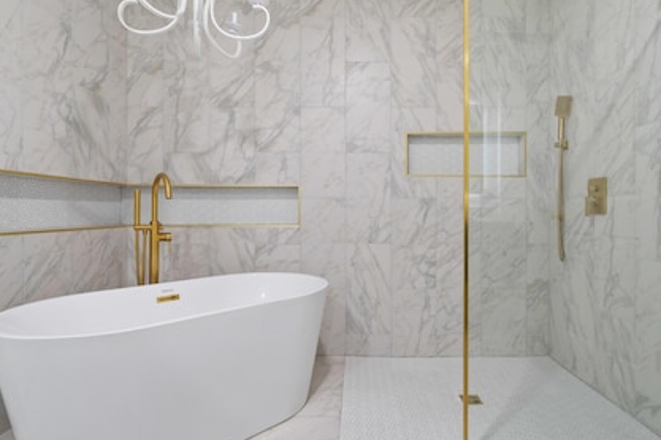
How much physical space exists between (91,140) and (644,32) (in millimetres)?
2851

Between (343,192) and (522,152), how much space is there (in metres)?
1.43

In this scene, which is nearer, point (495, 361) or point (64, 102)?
point (495, 361)

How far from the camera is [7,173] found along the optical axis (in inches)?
80.4

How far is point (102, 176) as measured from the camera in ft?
8.85

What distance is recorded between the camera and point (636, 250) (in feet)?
5.24

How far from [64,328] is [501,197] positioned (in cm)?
194

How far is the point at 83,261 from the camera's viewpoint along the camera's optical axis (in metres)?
2.54

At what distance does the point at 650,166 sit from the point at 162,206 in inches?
111

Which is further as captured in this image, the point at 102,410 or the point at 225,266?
the point at 225,266

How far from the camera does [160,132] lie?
9.61 feet

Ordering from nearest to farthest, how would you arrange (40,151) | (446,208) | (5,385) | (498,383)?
(5,385) → (498,383) → (40,151) → (446,208)

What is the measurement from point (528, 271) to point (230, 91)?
2.21 m

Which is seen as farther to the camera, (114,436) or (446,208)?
(446,208)

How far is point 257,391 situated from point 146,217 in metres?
1.66

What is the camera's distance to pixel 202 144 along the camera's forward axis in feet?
9.55

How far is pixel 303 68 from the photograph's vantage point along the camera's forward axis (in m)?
2.84

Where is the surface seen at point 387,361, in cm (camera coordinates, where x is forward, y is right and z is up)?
(273, 39, -93)

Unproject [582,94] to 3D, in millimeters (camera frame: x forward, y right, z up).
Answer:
(1605, 1029, 512)

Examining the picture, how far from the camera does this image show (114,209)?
295 cm

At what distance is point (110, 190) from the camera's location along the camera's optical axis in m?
2.91

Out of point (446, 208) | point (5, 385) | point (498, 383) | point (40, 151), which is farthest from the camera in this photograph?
point (446, 208)

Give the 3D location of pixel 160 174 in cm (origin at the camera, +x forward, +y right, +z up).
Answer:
(254, -97, 26)
